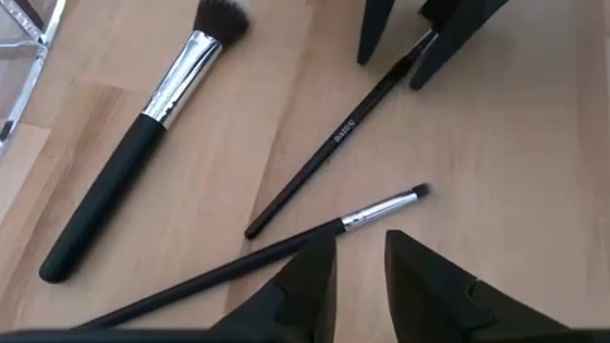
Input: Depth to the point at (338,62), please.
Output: The point at (338,62) lies at roughly 18.4 centimetres from the camera.
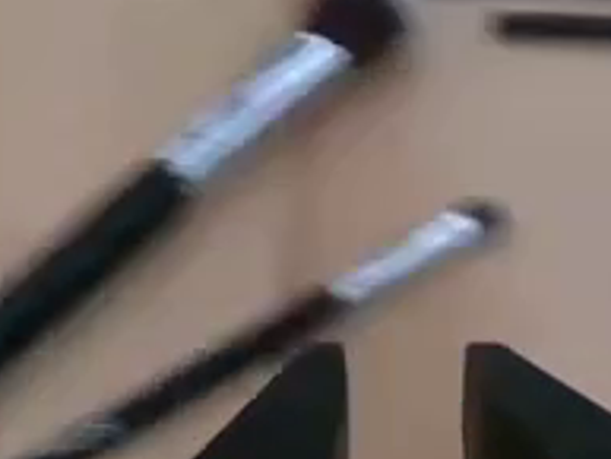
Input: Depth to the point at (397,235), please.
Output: The point at (397,235) lies at roughly 19.6 centimetres from the camera.
